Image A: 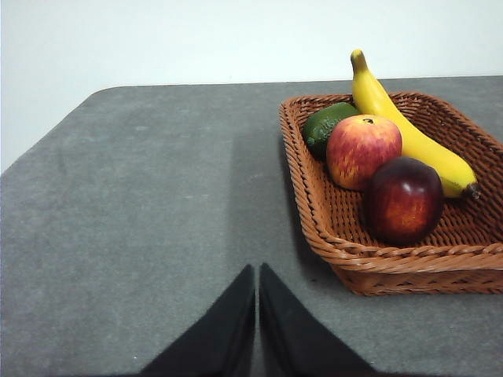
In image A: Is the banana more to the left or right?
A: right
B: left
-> A
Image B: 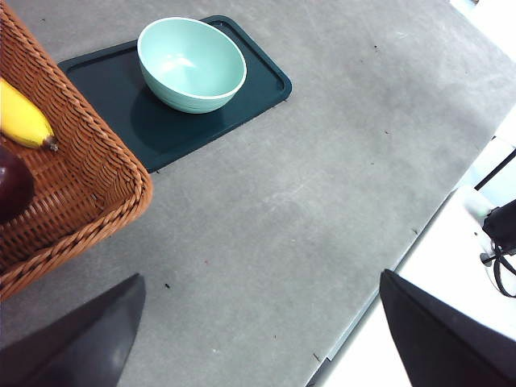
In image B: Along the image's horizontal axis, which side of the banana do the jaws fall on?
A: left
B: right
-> B
